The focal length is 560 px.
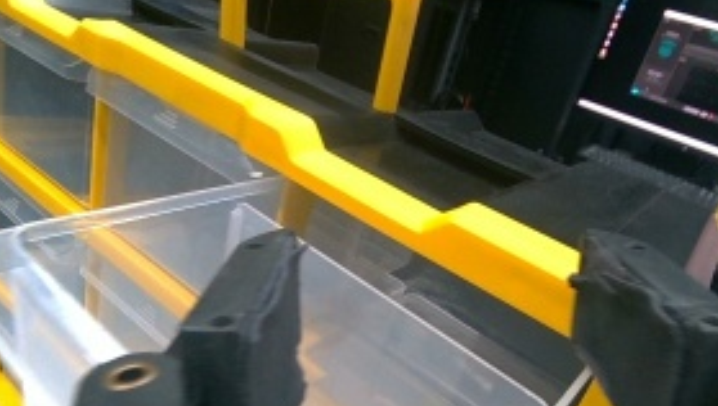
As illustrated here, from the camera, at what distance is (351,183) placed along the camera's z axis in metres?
0.18

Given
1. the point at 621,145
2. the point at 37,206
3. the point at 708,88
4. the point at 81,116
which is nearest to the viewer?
the point at 81,116

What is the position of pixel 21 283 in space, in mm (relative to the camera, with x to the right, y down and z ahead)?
(-75, 18, 129)

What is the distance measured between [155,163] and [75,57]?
5.9cm

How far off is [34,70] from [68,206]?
7.7 cm

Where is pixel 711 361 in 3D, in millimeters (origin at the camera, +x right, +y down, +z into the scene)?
(42, 19, 63)

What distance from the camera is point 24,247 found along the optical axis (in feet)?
0.44

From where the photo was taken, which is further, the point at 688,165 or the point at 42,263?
the point at 688,165

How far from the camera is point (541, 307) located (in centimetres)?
14.3

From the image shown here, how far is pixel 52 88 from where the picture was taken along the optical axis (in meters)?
0.30

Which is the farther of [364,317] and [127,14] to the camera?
[127,14]

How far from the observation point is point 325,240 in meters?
0.20

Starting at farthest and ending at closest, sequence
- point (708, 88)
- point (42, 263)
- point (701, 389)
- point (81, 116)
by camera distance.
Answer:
point (708, 88)
point (81, 116)
point (42, 263)
point (701, 389)

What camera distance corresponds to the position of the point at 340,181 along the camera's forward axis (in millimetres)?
180

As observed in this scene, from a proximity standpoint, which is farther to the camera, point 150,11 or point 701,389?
point 150,11

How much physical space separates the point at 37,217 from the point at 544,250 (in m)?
0.28

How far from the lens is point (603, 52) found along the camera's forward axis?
145.9cm

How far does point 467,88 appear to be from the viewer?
72.08 inches

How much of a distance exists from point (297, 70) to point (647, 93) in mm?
1355

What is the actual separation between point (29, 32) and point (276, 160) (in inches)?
6.80

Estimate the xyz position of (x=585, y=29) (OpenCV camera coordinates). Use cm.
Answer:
(62.1, -47.5, 151.9)

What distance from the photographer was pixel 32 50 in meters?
0.28

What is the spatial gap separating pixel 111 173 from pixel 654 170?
4.643 feet
